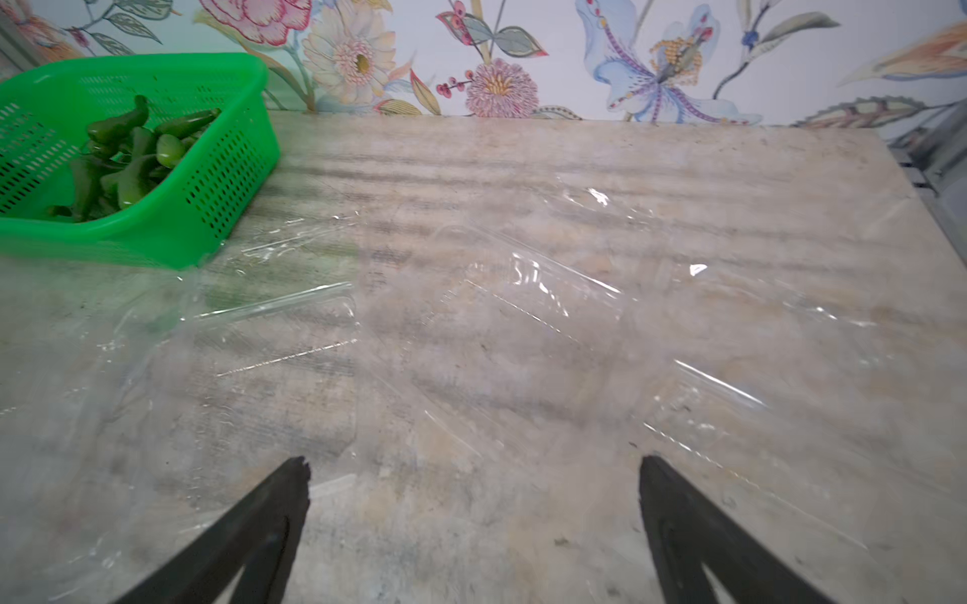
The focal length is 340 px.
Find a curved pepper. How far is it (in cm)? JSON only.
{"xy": [109, 131], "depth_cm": 37.9}
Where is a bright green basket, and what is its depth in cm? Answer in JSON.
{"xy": [173, 229], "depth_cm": 31.0}
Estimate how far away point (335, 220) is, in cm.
38.1
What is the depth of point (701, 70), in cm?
36.2
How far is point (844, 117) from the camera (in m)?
0.372
